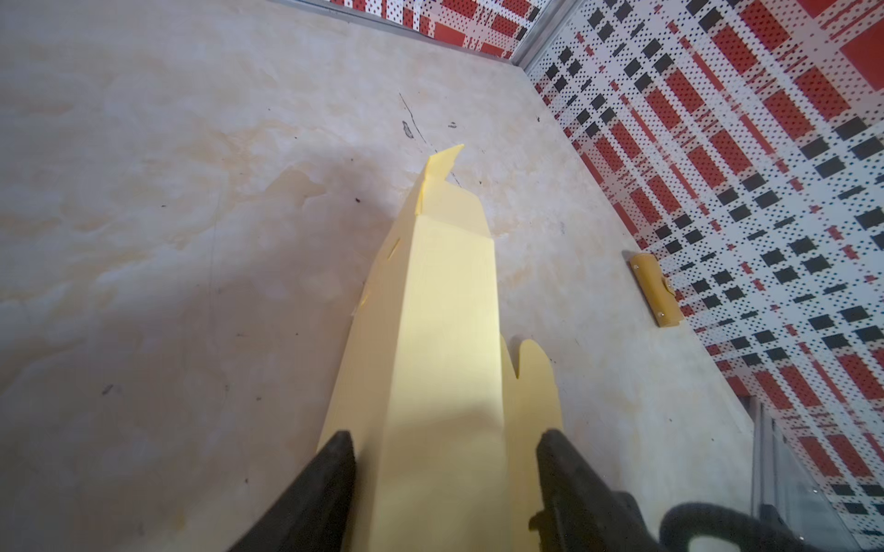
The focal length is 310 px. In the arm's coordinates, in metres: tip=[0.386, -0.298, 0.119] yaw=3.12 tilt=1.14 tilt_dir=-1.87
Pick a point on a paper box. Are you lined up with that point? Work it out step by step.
Paper box: pixel (444, 335)
Going straight down, the gripper lands at: (344, 475)
Error right in the picture ≈ -0.004 m
Error up in the picture ≈ 0.033 m
Picture right, in the arm's axes = (cos(yaw), sin(yaw)) = (cos(3.12), sin(3.12)) = (-1.000, 0.022)
Picture up, in the arm's axes = (-sin(yaw), cos(yaw)) = (-0.022, -1.000)
Move = error right × picture right + error up × picture up = -0.004 × (-1.000, 0.022) + 0.033 × (-0.022, -1.000) = (0.003, -0.033) m
Target = tip + move = (0.386, -0.298) + (0.003, -0.033) = (0.389, -0.331) m
Length of the move = √(0.003² + (-0.033)²) = 0.033 m
Lined up (within 0.02 m)? 0.033 ≥ 0.02, so no
